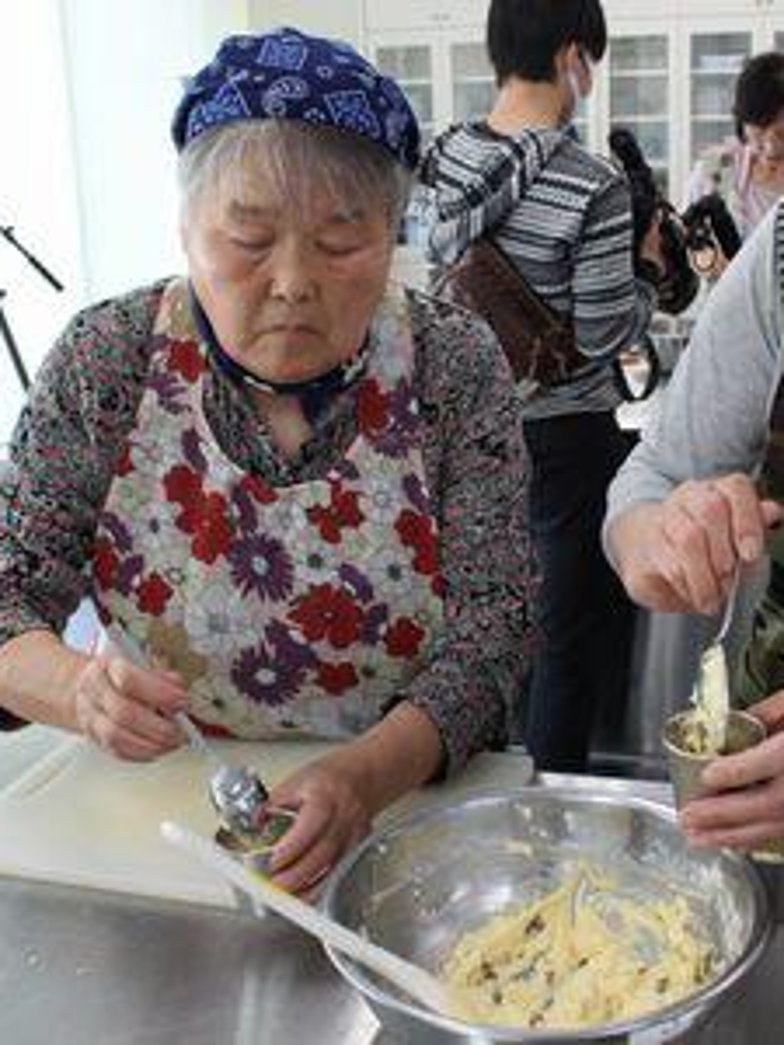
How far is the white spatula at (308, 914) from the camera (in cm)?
95.8
